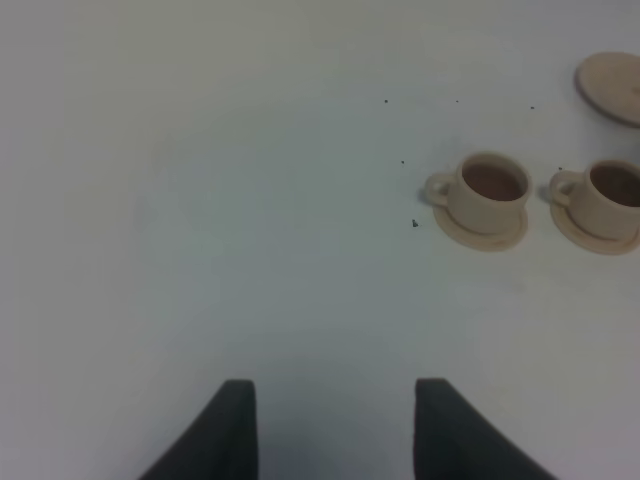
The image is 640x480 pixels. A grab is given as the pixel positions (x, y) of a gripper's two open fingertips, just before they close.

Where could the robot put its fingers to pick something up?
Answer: [[491, 247], [535, 192]]

